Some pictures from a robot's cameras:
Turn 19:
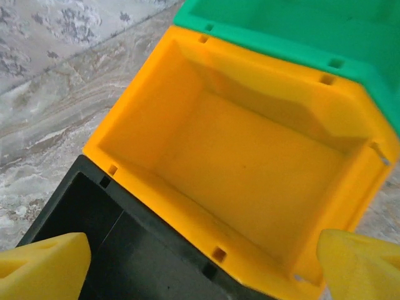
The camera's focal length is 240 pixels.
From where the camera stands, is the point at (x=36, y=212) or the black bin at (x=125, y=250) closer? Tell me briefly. The black bin at (x=125, y=250), by the look of it.
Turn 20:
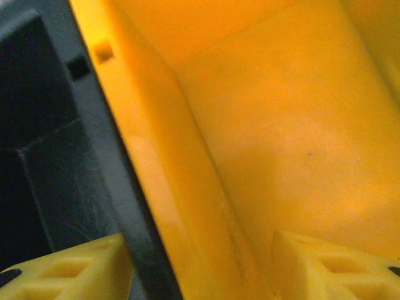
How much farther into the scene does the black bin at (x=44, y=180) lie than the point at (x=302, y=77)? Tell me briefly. By about 0.031 metres.
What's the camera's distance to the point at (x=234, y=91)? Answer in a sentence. The point at (x=234, y=91) sits about 0.145 metres away.
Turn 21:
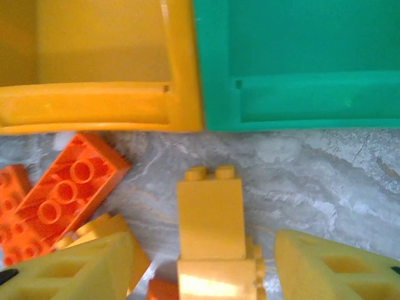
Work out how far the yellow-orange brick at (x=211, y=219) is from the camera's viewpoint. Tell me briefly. About 0.118 metres from the camera.
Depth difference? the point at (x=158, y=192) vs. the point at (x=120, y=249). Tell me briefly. About 0.071 metres further away.
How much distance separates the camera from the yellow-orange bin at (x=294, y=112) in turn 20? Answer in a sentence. I'd say 0.138 metres.
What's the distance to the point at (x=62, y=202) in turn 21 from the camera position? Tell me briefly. About 0.137 metres from the camera.
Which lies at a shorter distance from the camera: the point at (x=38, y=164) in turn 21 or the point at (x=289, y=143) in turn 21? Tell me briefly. the point at (x=289, y=143) in turn 21
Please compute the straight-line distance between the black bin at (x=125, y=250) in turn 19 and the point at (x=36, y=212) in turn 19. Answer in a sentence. I get 0.130 metres.
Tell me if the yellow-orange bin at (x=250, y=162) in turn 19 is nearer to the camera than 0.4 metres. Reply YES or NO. YES
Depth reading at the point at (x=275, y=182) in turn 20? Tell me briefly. Roughly 0.138 metres.
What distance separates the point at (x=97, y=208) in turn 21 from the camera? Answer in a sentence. The point at (x=97, y=208) in turn 21 sits about 0.157 metres away.
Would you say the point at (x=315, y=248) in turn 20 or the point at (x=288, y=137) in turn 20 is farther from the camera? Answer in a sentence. It's the point at (x=288, y=137) in turn 20.
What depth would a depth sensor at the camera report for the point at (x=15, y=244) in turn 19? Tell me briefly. Looks like 0.273 metres.
